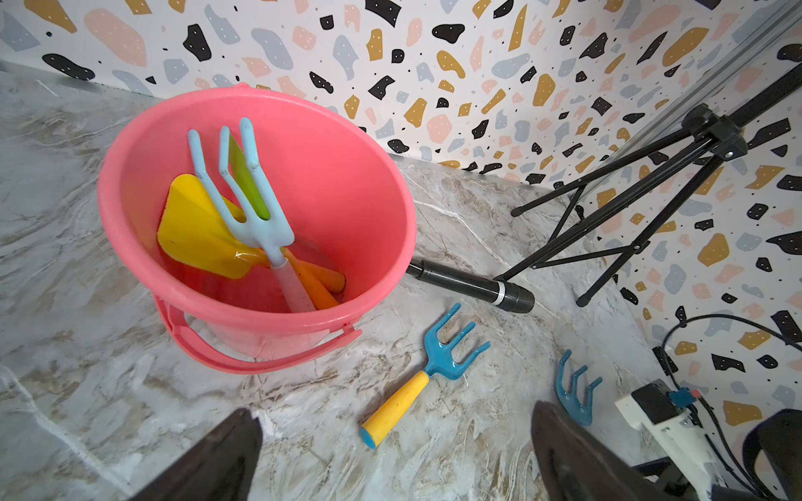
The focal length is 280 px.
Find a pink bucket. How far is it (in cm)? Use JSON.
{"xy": [391, 182], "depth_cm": 26.3}
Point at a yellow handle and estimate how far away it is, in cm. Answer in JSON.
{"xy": [416, 380], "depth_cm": 34.7}
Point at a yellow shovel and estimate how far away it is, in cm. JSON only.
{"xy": [195, 234], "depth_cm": 23.2}
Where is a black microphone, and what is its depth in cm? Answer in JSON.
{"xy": [473, 287], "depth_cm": 44.0}
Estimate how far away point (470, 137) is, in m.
0.598
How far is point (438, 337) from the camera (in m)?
0.405
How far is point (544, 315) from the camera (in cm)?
51.5
